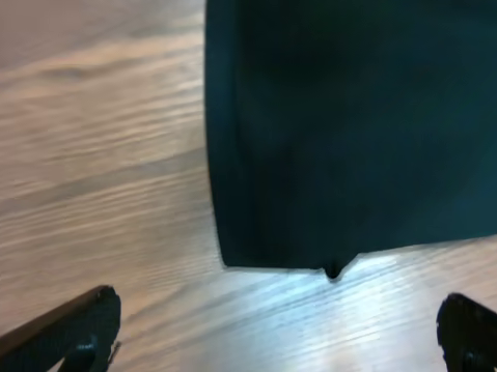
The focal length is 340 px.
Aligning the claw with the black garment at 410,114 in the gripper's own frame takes 7.5 centimeters right and 2.4 centimeters up.
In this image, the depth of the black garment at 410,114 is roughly 19.3 centimeters.
